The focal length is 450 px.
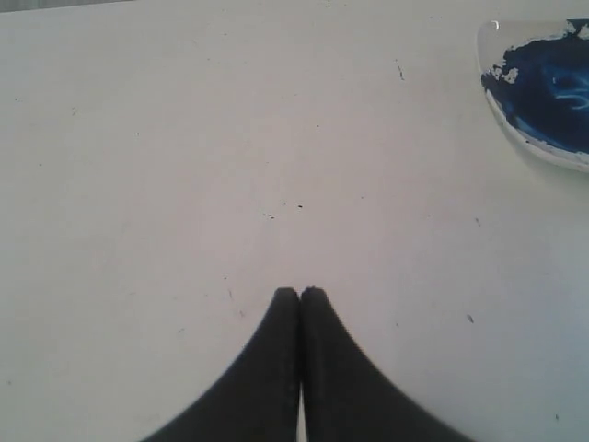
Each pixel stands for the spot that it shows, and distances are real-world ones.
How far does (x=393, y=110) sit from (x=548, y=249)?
169 millimetres

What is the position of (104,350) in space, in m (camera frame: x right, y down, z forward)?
(-0.102, 0.081, 0.247)

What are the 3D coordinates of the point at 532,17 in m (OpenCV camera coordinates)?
(0.254, -0.193, 0.485)

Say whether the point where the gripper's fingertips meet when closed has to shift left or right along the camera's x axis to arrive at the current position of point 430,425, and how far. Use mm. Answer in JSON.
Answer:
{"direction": "right", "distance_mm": 17}

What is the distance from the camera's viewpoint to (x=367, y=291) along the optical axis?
0.857 feet

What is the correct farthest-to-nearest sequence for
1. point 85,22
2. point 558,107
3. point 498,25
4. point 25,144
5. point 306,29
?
point 85,22 → point 306,29 → point 498,25 → point 25,144 → point 558,107

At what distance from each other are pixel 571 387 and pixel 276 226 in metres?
0.182

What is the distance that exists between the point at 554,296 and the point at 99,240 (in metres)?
0.279

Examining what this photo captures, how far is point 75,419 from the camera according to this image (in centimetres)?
22.1

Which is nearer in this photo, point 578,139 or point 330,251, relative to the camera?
point 330,251

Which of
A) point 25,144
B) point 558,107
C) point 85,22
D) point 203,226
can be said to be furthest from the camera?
point 85,22

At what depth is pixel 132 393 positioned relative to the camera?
228 millimetres

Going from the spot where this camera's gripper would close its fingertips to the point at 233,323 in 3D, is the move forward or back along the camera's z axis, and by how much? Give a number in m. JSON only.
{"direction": "forward", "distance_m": 0.133}

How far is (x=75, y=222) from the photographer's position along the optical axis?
321 mm

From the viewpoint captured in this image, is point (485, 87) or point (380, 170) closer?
point (380, 170)

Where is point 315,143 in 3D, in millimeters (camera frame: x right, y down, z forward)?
(18, -46, 364)

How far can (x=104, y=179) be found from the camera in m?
0.353

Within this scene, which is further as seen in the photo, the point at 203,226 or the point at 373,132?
the point at 373,132

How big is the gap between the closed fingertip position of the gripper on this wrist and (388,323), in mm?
139

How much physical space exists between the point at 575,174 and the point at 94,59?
46.7 cm

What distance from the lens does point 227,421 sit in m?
0.063

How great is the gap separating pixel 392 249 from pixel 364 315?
2.02 inches

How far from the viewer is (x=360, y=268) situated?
27.3 cm

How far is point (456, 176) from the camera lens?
326mm

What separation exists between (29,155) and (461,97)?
14.53 inches

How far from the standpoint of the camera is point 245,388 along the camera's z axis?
7.3 centimetres

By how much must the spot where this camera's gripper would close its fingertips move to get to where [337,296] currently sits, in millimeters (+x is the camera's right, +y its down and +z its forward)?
(24, 23, 140)
